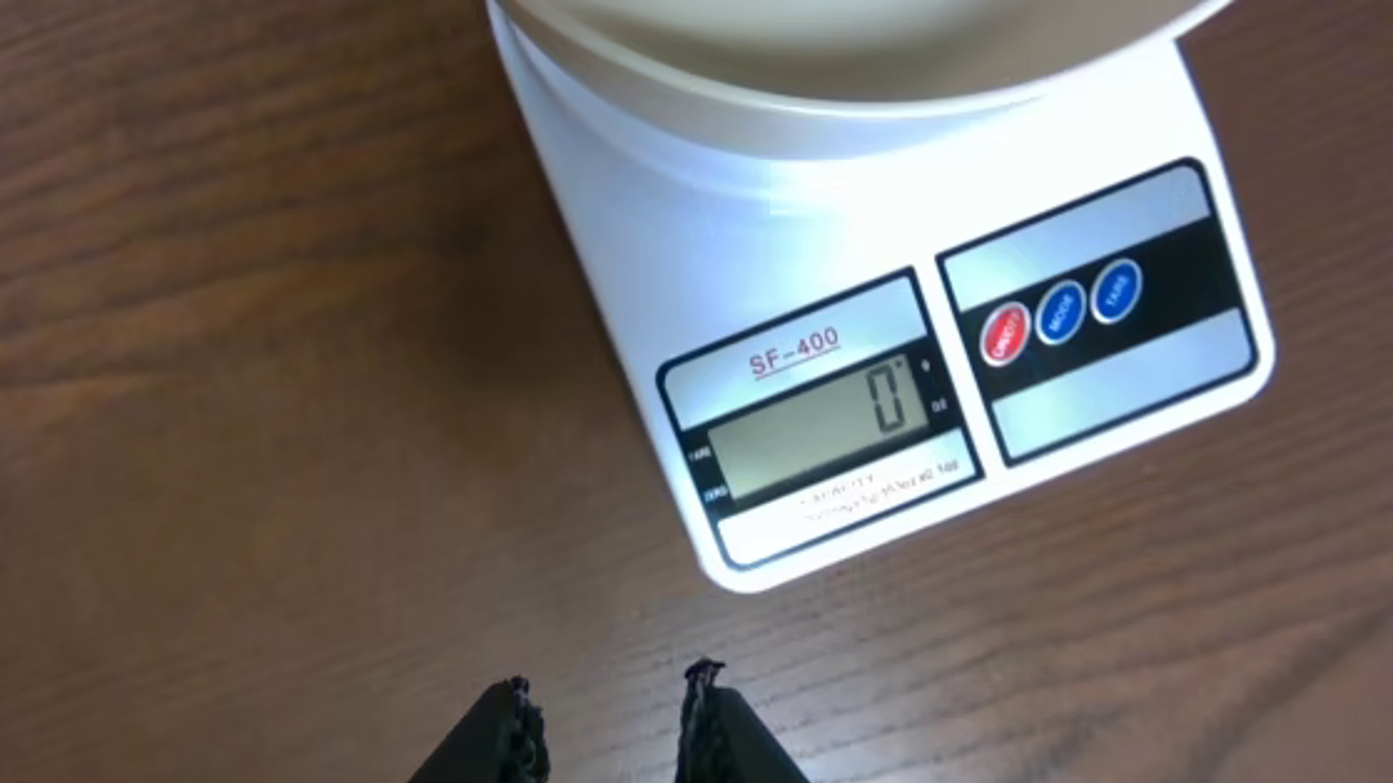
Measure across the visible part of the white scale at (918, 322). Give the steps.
True size: about 15.1 cm
Edges: (600, 308), (1189, 82)
Apparent size = sqrt((1189 - 600)^2 + (308 - 82)^2) = 631 px
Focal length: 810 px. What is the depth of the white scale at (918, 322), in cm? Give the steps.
Distance = focal length * true size / apparent size = 810 * 15.1 / 631 = 19.4 cm
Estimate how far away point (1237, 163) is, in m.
0.21
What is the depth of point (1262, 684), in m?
0.21
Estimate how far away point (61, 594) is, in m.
0.22
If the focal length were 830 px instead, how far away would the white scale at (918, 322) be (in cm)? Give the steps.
Distance = focal length * true size / apparent size = 830 * 15.1 / 631 = 19.9 cm
